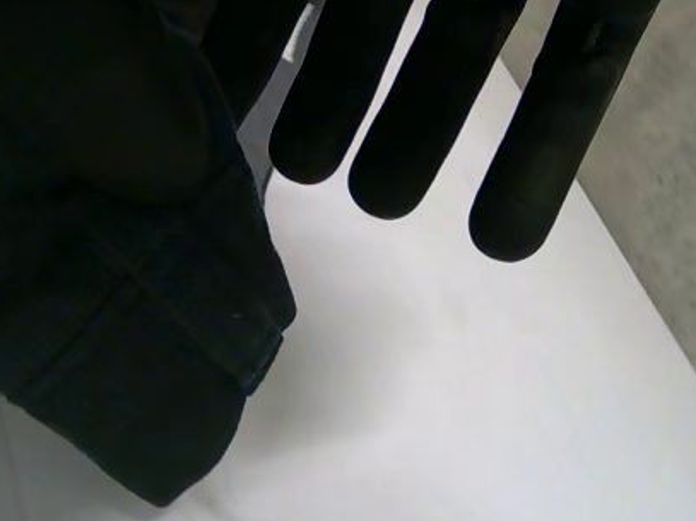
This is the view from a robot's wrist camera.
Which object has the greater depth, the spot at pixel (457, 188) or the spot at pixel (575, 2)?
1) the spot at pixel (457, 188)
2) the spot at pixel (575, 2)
1)

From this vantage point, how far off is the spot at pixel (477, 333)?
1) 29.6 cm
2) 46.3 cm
1)

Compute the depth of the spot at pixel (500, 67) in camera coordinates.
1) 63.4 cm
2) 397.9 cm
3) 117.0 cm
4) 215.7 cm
1)

